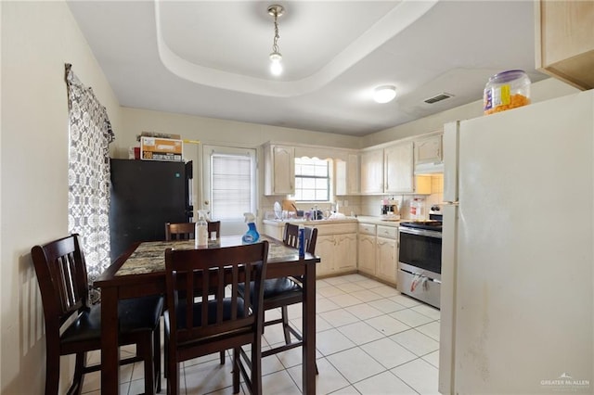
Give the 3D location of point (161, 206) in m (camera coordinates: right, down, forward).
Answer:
(-1.46, 0.09, 2.83)

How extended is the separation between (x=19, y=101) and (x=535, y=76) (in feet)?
13.3

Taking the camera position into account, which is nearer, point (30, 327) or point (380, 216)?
point (30, 327)

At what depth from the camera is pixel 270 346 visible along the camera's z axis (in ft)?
7.37

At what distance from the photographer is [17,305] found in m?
1.19

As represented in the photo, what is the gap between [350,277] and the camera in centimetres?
415

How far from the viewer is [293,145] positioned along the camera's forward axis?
13.9ft

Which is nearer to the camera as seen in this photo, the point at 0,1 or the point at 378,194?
the point at 0,1

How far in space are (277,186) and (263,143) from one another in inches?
31.4

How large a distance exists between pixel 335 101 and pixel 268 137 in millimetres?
1461

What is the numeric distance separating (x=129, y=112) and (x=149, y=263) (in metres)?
2.88

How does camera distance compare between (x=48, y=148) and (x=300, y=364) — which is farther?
(x=300, y=364)

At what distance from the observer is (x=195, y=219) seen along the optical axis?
3.91 metres

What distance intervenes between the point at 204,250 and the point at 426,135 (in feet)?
11.2

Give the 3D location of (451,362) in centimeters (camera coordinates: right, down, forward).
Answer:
(88, 94, 151)

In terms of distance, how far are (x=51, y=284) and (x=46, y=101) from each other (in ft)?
3.21

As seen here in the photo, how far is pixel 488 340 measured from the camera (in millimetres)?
1325

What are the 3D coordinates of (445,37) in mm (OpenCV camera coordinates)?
(1129, -1221, 2010)

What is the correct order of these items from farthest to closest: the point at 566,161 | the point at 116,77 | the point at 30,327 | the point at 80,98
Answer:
the point at 116,77
the point at 80,98
the point at 30,327
the point at 566,161

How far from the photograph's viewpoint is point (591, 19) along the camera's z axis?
3.29 ft

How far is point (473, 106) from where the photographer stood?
3.36 meters

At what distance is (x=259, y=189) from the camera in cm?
434

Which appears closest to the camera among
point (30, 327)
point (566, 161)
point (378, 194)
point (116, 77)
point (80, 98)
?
point (566, 161)
